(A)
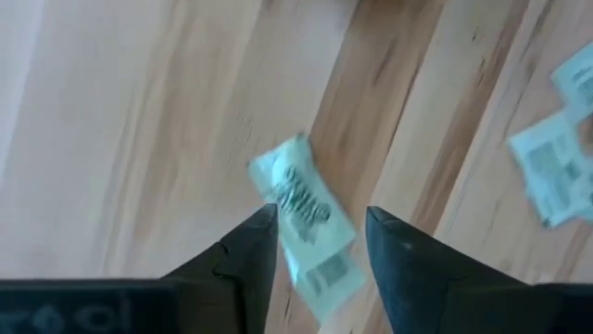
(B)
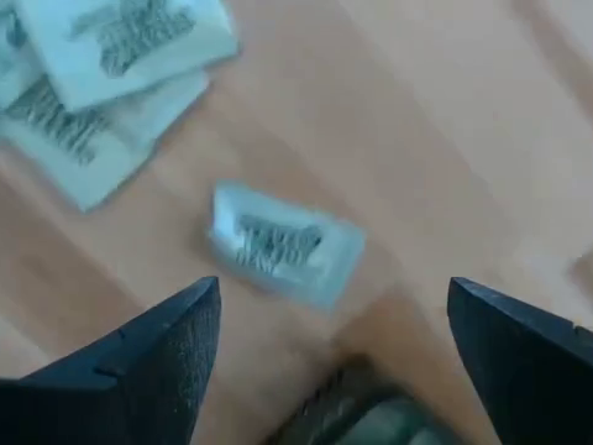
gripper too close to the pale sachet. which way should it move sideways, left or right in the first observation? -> left
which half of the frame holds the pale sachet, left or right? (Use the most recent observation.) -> left
